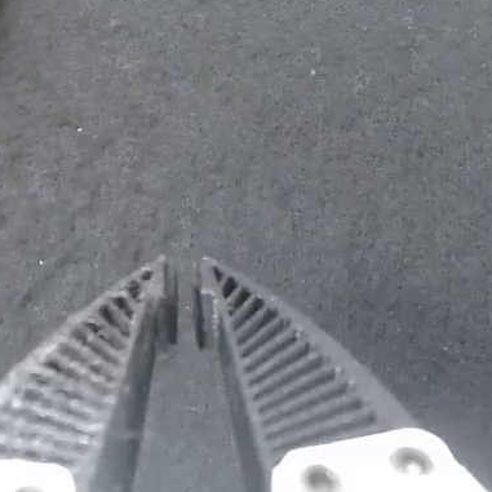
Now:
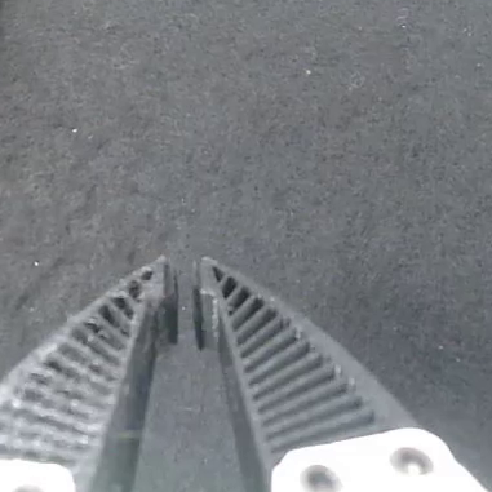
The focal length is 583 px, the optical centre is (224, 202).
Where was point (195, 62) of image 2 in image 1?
[200, 62]
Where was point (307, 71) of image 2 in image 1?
[313, 72]
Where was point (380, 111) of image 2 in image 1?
[385, 112]
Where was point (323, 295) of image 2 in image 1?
[328, 295]
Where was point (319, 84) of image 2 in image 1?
[324, 84]
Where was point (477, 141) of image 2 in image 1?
[482, 142]
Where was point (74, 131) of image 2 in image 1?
[79, 130]
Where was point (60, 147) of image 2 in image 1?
[65, 146]
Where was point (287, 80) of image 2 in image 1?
[292, 80]
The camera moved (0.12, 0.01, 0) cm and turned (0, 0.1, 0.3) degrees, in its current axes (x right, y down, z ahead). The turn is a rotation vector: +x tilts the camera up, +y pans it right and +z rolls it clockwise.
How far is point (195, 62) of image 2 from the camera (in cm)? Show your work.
Match in image 1: (200, 62)
Lens distortion: small
With the camera's turn undone = (200, 62) rotated by (0, -0.1, -0.3) degrees = (198, 62)
Shift in x = 198 − 195 = 3 px, too small to triangulate
Depth by eye ≈ 23.0 cm
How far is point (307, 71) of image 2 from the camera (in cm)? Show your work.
Match in image 1: (313, 72)
Lens distortion: small
With the camera's turn undone = (313, 72) rotated by (0, -0.1, -0.3) degrees = (311, 72)
Shift in x = 311 − 307 = 4 px, too small to triangulate
Depth by eye ≈ 22.5 cm
